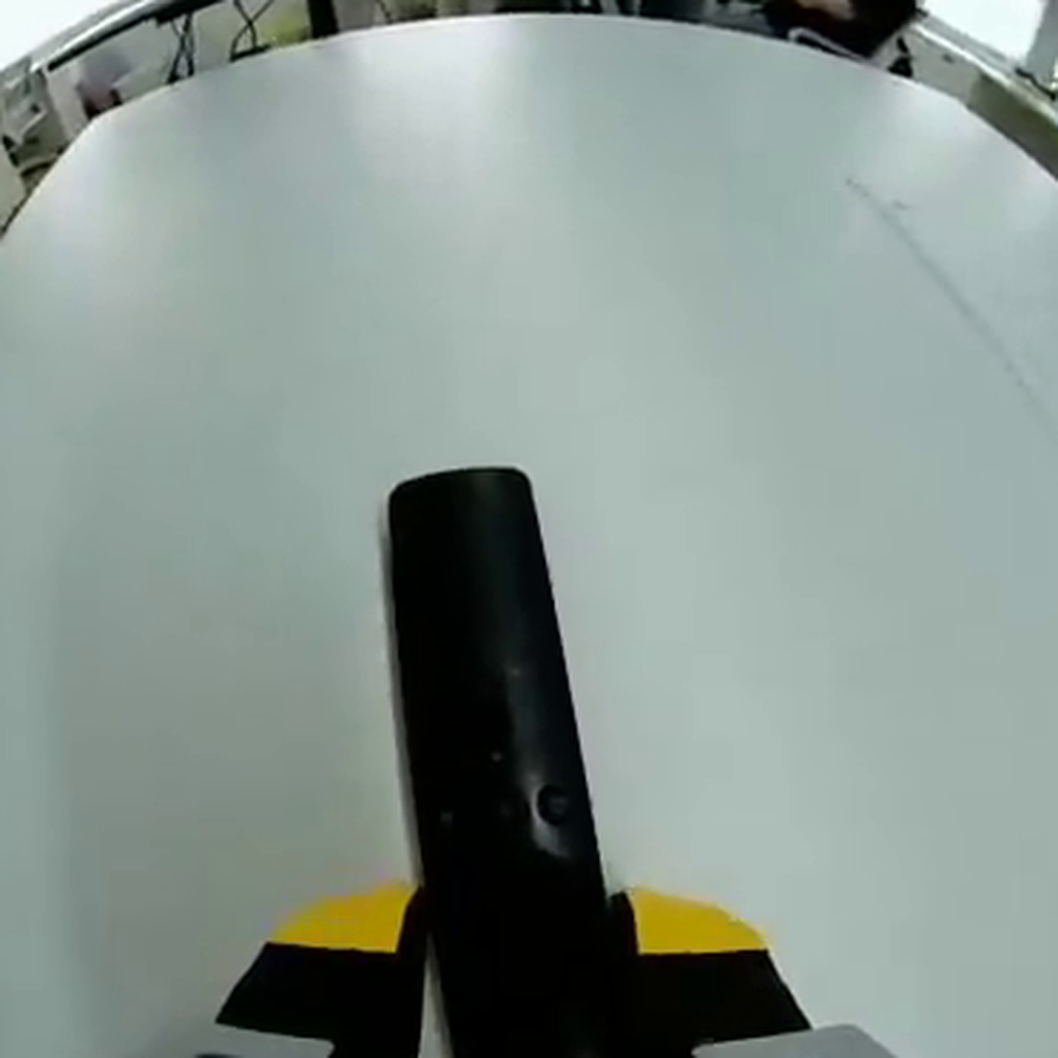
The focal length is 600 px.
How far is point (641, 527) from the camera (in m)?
0.161
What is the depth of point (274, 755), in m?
0.137
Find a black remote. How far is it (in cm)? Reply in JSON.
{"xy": [519, 908], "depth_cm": 10.4}
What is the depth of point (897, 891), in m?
0.121
